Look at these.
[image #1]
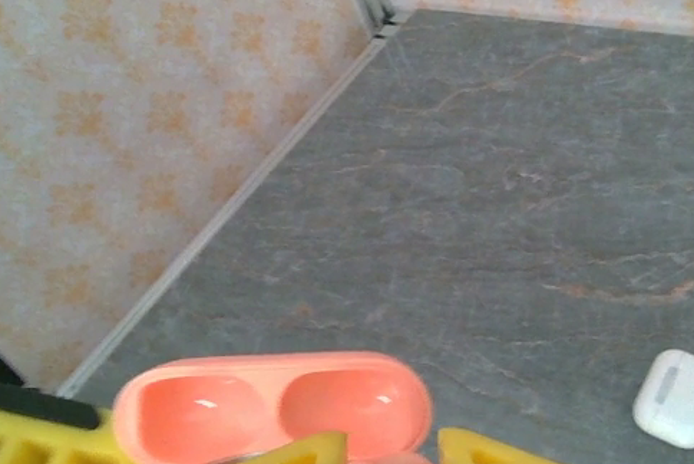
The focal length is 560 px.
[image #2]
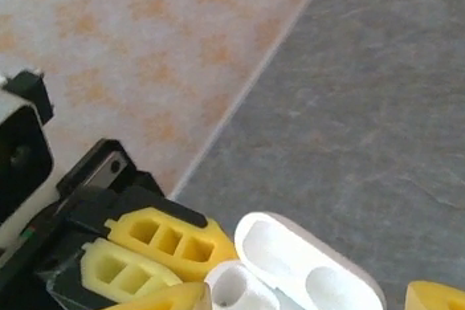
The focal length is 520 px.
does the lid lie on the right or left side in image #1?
left
